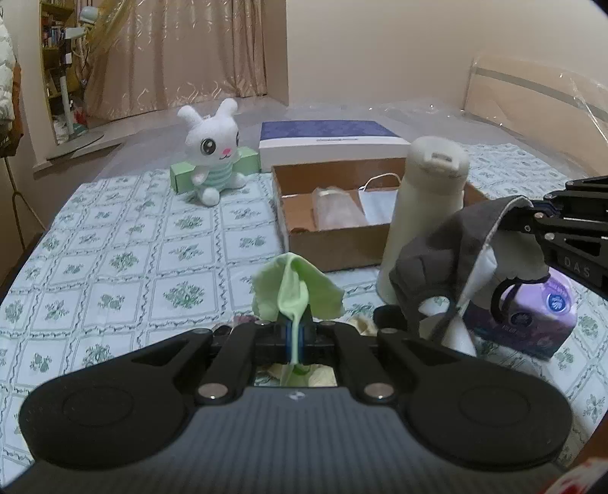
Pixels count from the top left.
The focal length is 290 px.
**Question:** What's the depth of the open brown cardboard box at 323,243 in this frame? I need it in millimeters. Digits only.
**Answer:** 324

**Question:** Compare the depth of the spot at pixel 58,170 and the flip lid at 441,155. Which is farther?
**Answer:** spot at pixel 58,170

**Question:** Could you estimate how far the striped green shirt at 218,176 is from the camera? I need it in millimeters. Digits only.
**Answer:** 502

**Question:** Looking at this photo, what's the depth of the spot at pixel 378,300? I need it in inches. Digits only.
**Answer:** 12.4

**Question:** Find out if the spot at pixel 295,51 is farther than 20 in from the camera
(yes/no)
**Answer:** yes

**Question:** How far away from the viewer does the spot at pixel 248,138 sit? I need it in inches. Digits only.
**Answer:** 30.7

